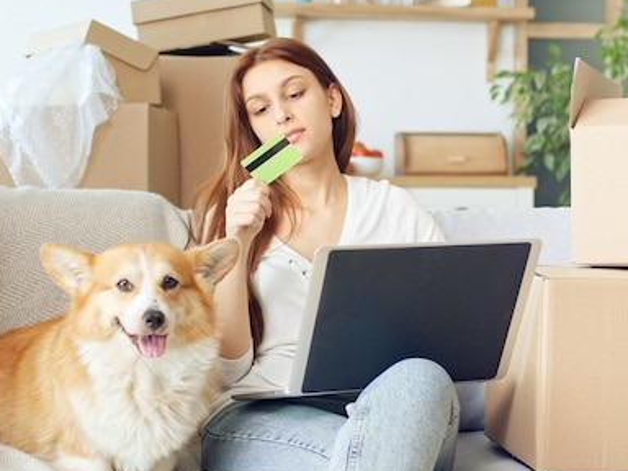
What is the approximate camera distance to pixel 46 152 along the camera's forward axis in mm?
2830

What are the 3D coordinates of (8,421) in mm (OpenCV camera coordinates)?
(-488, 298, 1756)

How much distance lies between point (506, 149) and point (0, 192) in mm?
3246

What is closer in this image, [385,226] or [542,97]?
[385,226]

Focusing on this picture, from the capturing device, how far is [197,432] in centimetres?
178

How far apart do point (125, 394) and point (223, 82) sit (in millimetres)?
1699

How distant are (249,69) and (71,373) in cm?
67

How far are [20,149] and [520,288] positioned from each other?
1649mm

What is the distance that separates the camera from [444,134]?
491 cm

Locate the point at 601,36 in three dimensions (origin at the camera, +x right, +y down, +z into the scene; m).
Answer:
(1.25, -0.87, 4.98)

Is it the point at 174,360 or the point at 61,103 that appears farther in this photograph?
the point at 61,103

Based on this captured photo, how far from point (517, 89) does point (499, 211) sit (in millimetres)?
2816

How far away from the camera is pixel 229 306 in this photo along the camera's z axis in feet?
5.94

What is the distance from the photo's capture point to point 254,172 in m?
1.78

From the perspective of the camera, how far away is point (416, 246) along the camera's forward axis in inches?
62.1

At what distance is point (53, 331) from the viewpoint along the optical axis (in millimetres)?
1799

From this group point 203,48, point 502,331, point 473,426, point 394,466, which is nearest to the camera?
point 394,466

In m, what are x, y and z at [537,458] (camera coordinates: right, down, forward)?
(0.34, 0.34, 1.72)

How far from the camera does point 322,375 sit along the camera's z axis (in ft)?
5.38

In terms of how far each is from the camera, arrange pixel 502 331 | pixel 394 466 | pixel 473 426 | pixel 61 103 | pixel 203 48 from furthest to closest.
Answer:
pixel 203 48 > pixel 61 103 > pixel 473 426 > pixel 502 331 > pixel 394 466

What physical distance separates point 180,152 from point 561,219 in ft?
4.32

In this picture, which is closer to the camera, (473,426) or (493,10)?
(473,426)

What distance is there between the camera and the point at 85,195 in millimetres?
2128
